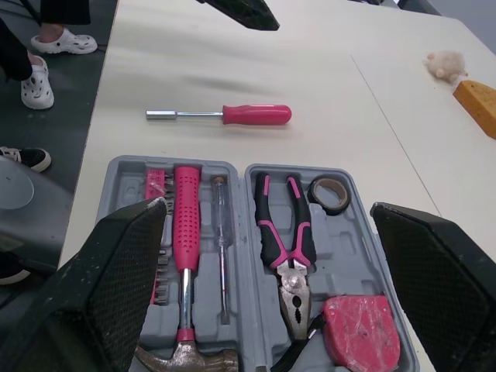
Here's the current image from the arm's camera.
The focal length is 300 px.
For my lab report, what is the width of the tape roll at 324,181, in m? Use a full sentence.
The true width of the tape roll at 324,181 is 0.042m.
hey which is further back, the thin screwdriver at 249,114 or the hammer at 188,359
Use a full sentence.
Of the pair the thin screwdriver at 249,114 and the hammer at 188,359, the one farther out is the thin screwdriver.
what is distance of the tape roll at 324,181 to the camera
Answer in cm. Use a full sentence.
The camera is separated from the tape roll at 324,181 by 32.2cm.
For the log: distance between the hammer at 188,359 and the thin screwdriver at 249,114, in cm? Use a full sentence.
distance from the hammer at 188,359 to the thin screwdriver at 249,114 is roughly 26.2cm
